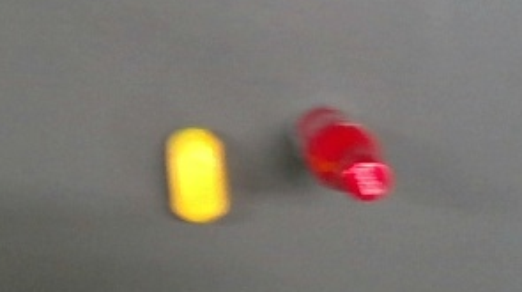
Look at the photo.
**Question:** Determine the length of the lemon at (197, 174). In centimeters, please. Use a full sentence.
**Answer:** The longest measurement of the lemon at (197, 174) is around 8.1 centimeters.

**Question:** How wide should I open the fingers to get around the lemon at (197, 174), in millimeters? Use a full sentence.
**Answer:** A grasp on the lemon at (197, 174) requires a jaw opening of about 51 millimeters.

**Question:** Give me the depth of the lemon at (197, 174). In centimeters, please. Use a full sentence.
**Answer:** The lemon at (197, 174) lies at roughly 55.4 centimeters from the camera.

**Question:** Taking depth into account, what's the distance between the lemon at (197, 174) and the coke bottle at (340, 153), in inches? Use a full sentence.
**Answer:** A straight line from the lemon at (197, 174) to the coke bottle at (340, 153) would be 5.6 inches long.

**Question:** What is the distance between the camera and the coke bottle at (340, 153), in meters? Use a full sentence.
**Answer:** The range from the camera to the coke bottle at (340, 153) is 0.458 meters.

